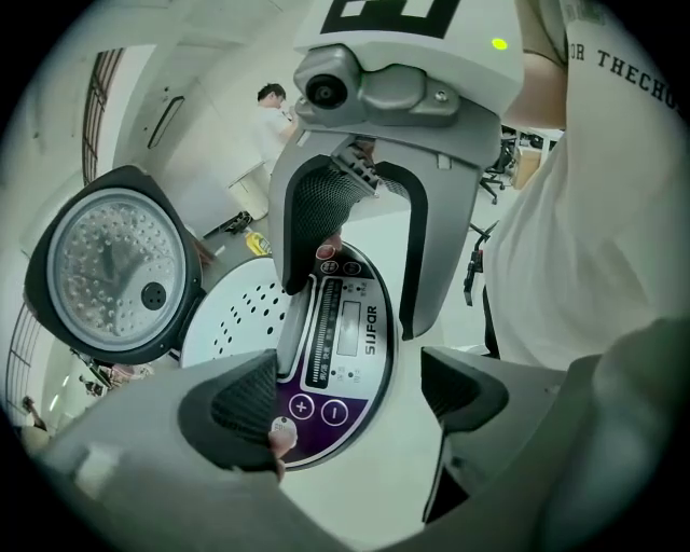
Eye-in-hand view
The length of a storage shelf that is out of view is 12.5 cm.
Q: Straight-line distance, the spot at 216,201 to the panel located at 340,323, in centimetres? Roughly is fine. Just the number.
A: 401
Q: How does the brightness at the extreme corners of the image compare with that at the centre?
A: The corners are much darker.
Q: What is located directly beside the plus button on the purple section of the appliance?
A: A minus button
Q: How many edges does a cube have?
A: A cube has twelve edges.
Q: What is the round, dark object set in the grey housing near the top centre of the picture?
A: It appears to be a camera lens.
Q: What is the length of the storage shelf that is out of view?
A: 12.5 cm
